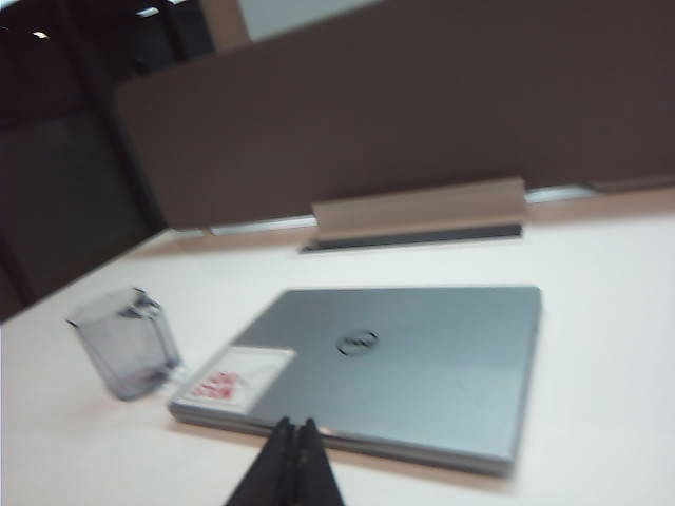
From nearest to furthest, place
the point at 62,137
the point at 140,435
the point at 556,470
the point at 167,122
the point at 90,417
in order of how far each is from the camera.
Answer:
the point at 556,470, the point at 140,435, the point at 90,417, the point at 167,122, the point at 62,137

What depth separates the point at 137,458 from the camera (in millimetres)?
440

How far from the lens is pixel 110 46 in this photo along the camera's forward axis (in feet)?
10.234

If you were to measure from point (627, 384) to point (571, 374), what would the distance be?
4.0 cm

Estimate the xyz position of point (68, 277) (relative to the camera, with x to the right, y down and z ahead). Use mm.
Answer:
(-1733, 165, 3033)

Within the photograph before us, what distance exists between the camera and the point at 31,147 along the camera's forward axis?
9.418ft

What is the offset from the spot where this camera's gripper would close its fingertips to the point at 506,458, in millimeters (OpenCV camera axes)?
(116, 98, 219)

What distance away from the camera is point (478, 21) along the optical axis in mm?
653

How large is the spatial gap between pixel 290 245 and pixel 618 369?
60.3 centimetres

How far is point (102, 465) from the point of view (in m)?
0.444

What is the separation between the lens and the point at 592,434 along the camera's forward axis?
0.338 meters

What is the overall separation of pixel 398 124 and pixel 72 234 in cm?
293.7

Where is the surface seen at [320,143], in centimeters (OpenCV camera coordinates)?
(-4.2, -19.1, 84.9)

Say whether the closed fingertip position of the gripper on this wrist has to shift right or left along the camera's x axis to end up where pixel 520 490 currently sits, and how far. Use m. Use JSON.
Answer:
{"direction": "right", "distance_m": 0.124}

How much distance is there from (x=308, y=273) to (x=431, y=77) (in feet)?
1.138

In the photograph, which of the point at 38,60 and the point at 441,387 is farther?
the point at 38,60

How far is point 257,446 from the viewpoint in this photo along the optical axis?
1.351 feet

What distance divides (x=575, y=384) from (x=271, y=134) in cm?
67.0

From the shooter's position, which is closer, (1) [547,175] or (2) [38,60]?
(1) [547,175]

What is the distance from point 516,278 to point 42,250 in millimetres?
3095

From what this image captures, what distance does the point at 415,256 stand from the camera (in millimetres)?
693

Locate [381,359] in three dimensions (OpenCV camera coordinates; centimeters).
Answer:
(3.5, 10.1, 44.6)

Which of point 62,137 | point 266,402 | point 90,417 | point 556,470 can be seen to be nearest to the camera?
point 556,470

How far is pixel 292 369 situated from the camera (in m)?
0.468

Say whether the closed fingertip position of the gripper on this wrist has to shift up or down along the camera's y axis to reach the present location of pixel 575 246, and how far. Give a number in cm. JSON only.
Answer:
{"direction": "up", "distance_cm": 4.4}

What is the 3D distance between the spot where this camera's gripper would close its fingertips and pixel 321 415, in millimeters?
317

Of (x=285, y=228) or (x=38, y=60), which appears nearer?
(x=285, y=228)
